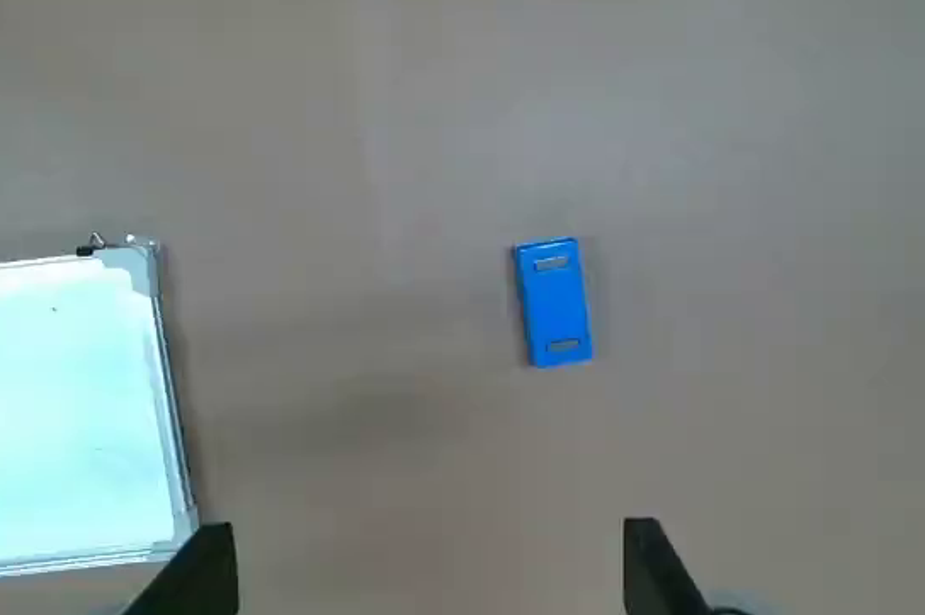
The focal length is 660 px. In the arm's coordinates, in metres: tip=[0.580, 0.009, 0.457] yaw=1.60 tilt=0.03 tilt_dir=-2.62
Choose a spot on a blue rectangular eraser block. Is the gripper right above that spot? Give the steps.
Blue rectangular eraser block: pixel (546, 265)
Going straight down, the gripper lands at: (470, 307)
Gap right in the image ≈ 0.066 m
Gap up in the image ≈ 0.039 m
Image right, in the arm's axes = (cos(yaw), sin(yaw)) = (cos(1.60), sin(1.60)) = (-0.029, 1.000)
Image up, in the arm's axes = (-sin(yaw), cos(yaw)) = (-1.000, -0.029)
Move = gap right · image right + gap up · image up = 0.066 · (-0.029, 1.000) + 0.039 · (-1.000, -0.029) = (-0.041, 0.065) m
Target = tip + move = (0.580, 0.009) + (-0.041, 0.065) = (0.539, 0.074) m
Distance to move = √((-0.041)² + 0.065²) = 0.077 m
Lined up (within 0.02 m)? 0.077 ≥ 0.02, so no
